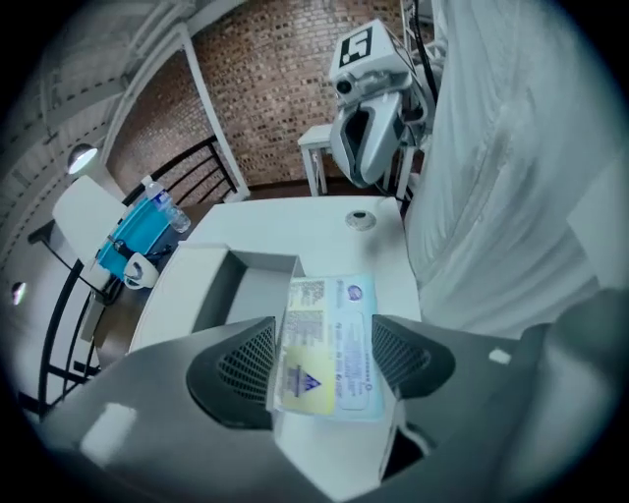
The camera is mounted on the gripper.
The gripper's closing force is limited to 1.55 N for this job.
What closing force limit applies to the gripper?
The gripper's closing force is limited to 1.55 N.
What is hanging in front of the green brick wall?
The brick wall is reddish-brown, not green.
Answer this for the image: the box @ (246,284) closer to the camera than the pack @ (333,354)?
no
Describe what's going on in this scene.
A gripper holds a flat, printed pack in pale blue and yellow above a white table, with an open box beside it. Another robot gripper with a black and white marker is at the far side, in front of a brick wall. White fabric hangs on the right, and a black railing, a water bottle and a mug are on the left.
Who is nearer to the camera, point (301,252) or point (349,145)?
point (349,145)
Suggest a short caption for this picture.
Robot gripper holding a printed pack over a white table
